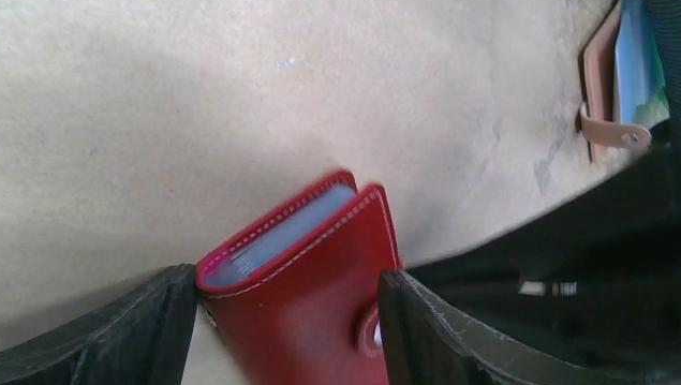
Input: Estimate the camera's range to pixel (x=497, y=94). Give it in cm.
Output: 26.8 centimetres
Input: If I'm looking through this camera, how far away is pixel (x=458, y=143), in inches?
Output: 9.8 inches
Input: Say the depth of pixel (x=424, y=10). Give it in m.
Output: 0.210 metres
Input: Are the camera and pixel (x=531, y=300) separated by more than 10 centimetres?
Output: yes
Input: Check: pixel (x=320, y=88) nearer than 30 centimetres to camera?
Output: yes
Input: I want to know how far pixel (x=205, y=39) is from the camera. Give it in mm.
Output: 141 millimetres
